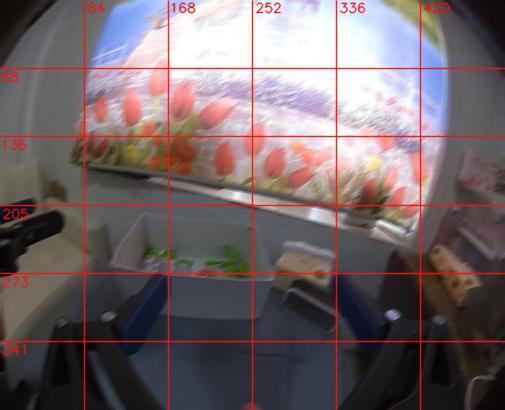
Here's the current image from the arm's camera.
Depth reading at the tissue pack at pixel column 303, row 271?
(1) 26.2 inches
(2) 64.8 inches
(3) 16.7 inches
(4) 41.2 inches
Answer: 3
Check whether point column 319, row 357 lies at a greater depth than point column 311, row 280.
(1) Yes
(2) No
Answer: 2
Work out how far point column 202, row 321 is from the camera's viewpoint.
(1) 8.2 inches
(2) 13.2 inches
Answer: 2
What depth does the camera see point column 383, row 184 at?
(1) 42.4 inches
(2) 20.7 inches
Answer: 2
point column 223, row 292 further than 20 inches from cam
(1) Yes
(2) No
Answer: 2
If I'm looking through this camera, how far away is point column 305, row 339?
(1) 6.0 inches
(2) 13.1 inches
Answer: 2
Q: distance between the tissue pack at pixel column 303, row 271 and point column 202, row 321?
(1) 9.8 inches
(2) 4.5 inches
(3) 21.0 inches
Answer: 1
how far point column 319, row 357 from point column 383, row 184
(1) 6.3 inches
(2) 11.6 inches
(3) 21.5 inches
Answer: 3
